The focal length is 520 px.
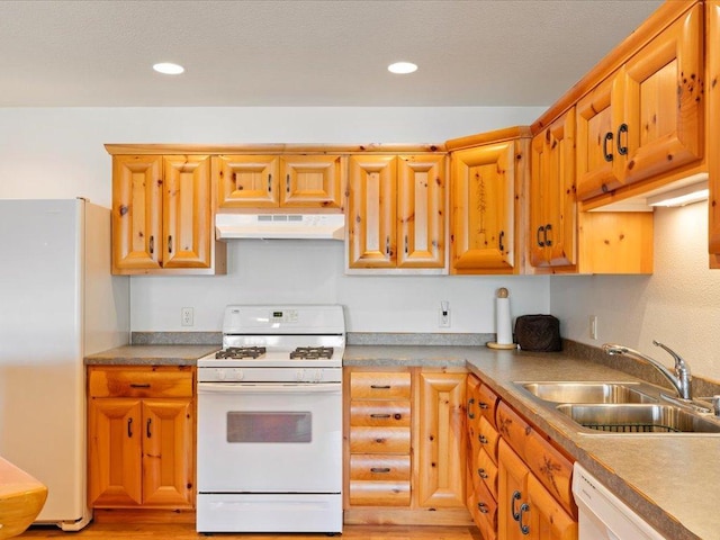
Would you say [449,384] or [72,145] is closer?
[449,384]

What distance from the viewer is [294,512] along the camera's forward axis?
8.81ft

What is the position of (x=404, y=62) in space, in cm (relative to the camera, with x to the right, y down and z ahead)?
(22, -104, 263)

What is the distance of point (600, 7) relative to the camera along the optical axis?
82.4 inches

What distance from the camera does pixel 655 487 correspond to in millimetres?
1062

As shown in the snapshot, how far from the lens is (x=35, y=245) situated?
106 inches

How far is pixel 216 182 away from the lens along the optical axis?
3.04 m

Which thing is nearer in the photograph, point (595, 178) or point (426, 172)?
point (595, 178)

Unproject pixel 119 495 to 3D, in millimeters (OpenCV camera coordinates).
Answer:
(-1275, 1198, 2785)

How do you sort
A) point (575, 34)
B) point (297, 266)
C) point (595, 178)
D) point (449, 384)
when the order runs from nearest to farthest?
1. point (595, 178)
2. point (575, 34)
3. point (449, 384)
4. point (297, 266)

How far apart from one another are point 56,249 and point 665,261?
2851 mm

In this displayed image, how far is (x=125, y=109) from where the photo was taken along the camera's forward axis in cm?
336

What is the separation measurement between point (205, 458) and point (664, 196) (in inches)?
93.6

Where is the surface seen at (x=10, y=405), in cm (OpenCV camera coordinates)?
(-179, 69, 268)

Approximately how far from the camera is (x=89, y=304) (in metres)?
2.81

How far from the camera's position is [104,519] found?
2.86 meters

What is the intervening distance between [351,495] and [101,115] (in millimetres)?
2772

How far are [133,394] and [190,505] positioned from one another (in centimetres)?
66

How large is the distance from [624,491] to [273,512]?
2.03 m

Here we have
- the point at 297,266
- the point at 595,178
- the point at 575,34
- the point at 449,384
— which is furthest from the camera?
the point at 297,266

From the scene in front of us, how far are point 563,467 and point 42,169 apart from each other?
3.43 meters

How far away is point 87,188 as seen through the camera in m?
3.34

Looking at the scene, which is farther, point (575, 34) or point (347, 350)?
point (347, 350)
